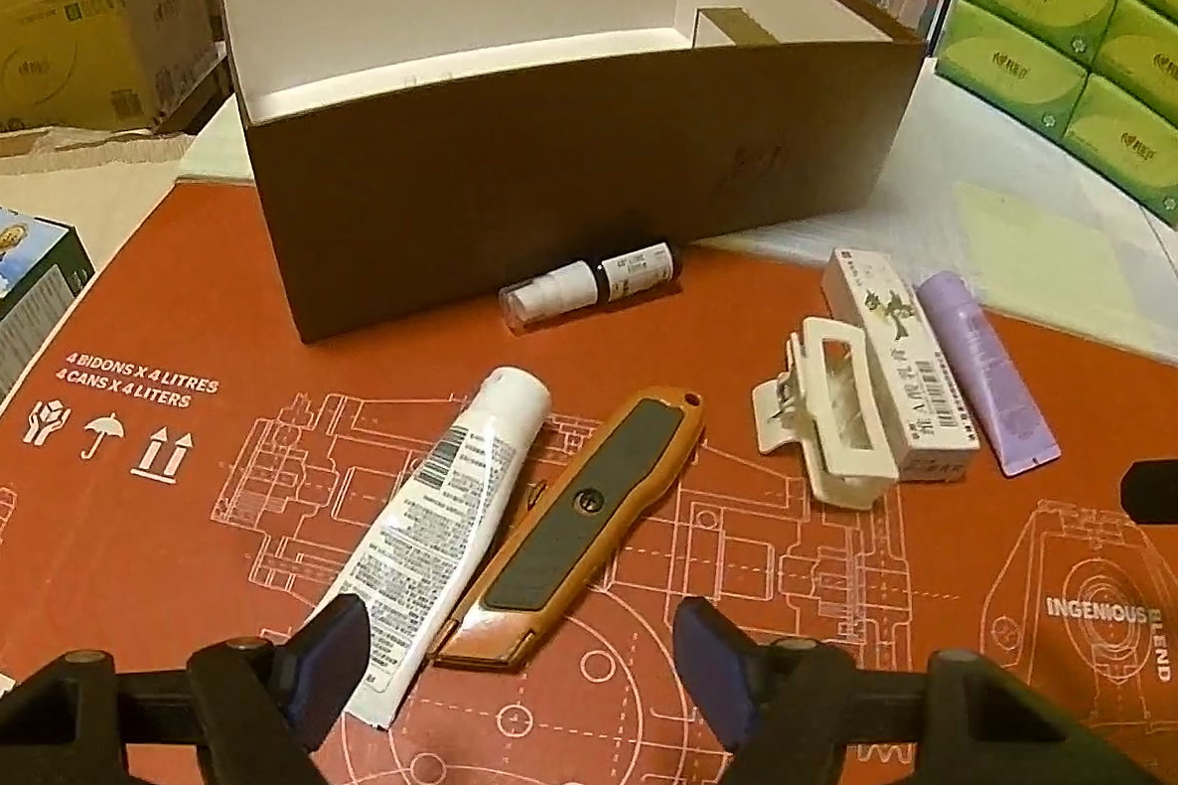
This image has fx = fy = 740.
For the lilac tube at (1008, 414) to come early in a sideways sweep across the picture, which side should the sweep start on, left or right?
Right

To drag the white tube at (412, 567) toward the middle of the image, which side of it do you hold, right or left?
Right

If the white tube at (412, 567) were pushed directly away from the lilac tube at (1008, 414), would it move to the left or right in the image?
Left

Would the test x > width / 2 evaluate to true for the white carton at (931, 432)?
Yes

